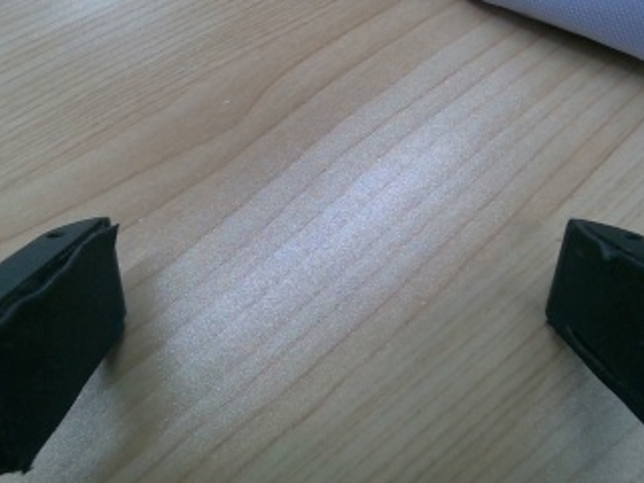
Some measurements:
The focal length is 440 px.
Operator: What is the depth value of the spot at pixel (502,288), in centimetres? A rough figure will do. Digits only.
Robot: 10
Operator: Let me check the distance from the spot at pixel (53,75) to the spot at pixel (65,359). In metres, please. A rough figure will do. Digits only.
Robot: 0.09
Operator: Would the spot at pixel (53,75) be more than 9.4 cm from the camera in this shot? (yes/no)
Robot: Yes
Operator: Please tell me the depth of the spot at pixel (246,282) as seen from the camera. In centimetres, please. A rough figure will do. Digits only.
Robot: 10
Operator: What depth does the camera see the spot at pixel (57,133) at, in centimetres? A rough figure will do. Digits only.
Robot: 11
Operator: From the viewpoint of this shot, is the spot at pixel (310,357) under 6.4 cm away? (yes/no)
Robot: No
